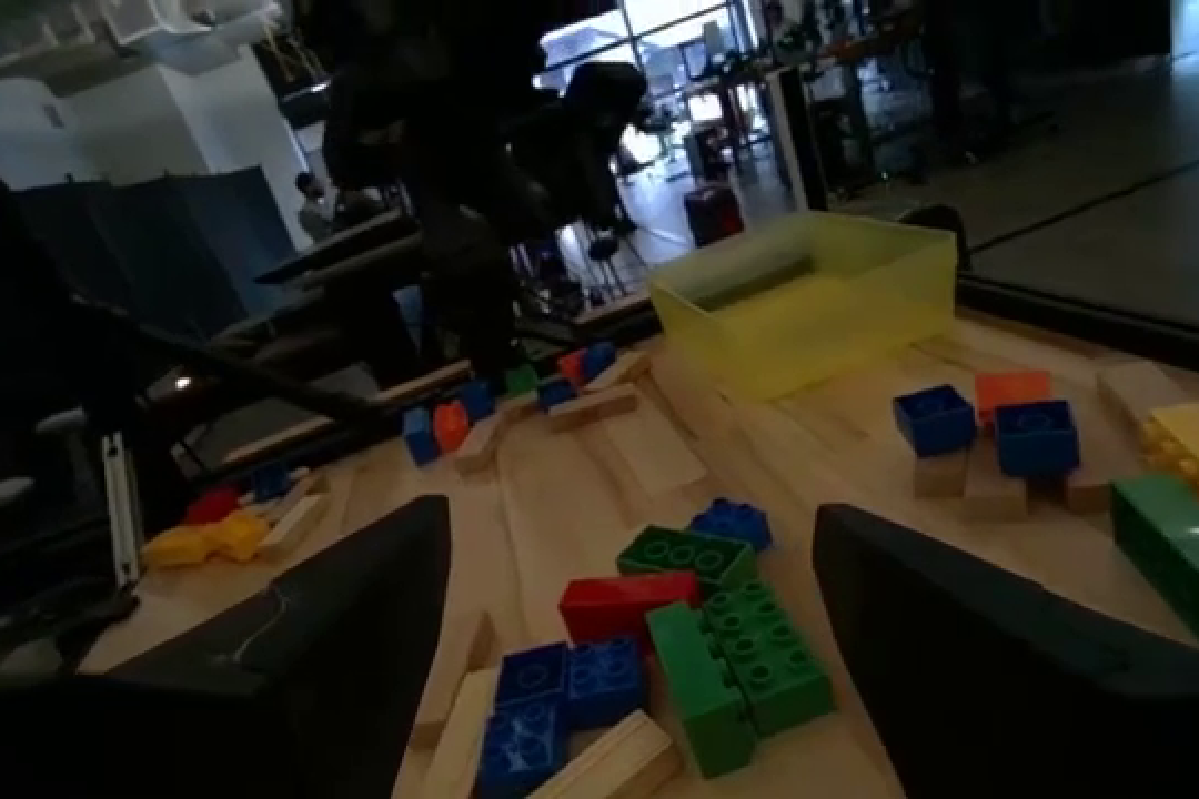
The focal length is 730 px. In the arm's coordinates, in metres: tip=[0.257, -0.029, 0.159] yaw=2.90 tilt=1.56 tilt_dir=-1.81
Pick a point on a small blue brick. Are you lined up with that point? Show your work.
Small blue brick: at (933, 411)
Going straight down, the gripper lands: below the image
Offset right in the image: about 0.138 m
Offset up in the image: about 0.254 m
Image right, in the arm's axes = (cos(yaw), sin(yaw)) = (cos(2.90), sin(2.90)) = (-0.971, 0.239)
Image up, in the arm's axes = (-sin(yaw), cos(yaw)) = (-0.239, -0.971)
Move = offset right * image right + offset up * image up = 0.138 * (-0.971, 0.239) + 0.254 * (-0.239, -0.971) = (-0.195, -0.214) m
Goal = tip + move = (0.257, -0.029) + (-0.195, -0.214) = (0.062, -0.243) m
Length of the move = sqrt((-0.195)^2 + (-0.214)^2) = 0.290 m
Lined up (within 0.02 m)? 0.290 >= 0.02, so no
